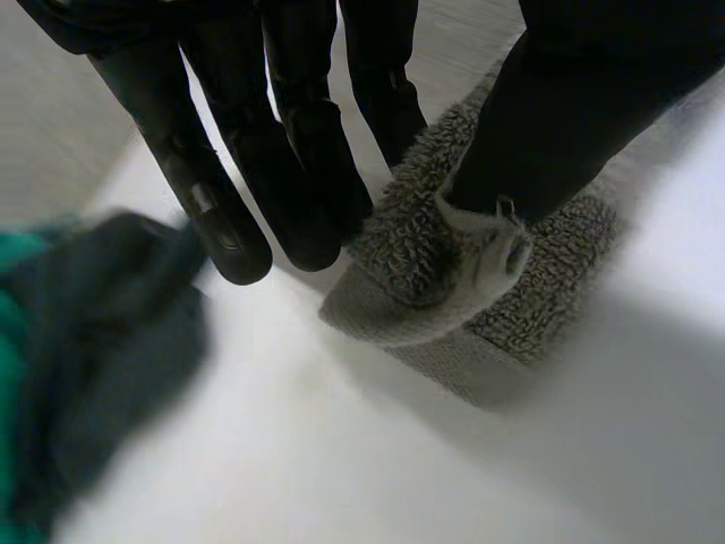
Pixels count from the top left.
How far into the scene is the spot at pixel x=224, y=472, counting from the camera?
Answer: About 21.4 centimetres.
How far into the scene is the spot at pixel x=150, y=439, counting from the camera?
Answer: About 25.0 centimetres.
How far into the scene is the spot at pixel x=192, y=475, counting from the camera?
Answer: About 22.6 centimetres.
How far into the scene is the spot at pixel x=117, y=218, counting from the camera?
Answer: About 43.2 centimetres.
How far into the scene is the spot at pixel x=663, y=442, counting from the camera?
Answer: About 13.1 centimetres.
How far into the scene is the spot at pixel x=662, y=439, counting from the camera?
Answer: About 13.2 centimetres.
What's the range from the camera to the spot at pixel x=617, y=342?
Answer: About 14.7 centimetres.
